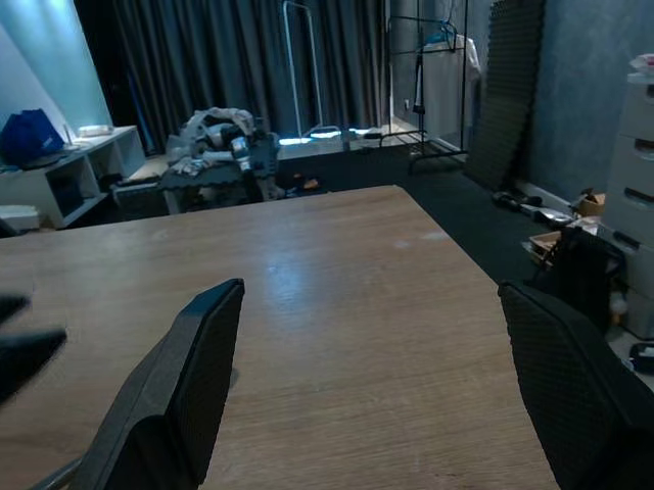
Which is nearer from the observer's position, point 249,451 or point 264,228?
point 249,451

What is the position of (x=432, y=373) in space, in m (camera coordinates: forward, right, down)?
(0.285, 0.072, 0.087)

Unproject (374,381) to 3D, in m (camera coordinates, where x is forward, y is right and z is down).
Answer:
(0.283, 0.032, 0.092)

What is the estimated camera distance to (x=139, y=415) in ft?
0.21

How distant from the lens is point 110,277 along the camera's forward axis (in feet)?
1.55

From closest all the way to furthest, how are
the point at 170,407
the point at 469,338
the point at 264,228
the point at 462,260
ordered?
the point at 170,407
the point at 469,338
the point at 462,260
the point at 264,228

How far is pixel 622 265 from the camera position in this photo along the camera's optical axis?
4.211 ft

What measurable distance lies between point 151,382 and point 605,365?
0.252 feet

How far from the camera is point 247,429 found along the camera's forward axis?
0.26 metres

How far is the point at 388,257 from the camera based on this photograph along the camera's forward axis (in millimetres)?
445

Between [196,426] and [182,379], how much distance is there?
0.034ft

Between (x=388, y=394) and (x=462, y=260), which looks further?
(x=462, y=260)

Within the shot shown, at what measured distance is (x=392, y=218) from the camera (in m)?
0.54

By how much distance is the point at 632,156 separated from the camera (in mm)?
1201

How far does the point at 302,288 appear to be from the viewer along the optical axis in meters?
0.40

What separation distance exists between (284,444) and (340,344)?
0.307ft

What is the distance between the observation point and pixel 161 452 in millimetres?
68

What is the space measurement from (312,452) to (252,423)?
45 millimetres

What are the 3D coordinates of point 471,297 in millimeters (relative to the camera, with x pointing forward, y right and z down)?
(363, 125, 46)

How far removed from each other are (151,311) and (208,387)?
34.4 cm

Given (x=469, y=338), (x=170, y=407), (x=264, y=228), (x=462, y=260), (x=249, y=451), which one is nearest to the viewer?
(x=170, y=407)

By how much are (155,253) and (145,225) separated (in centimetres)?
12.2
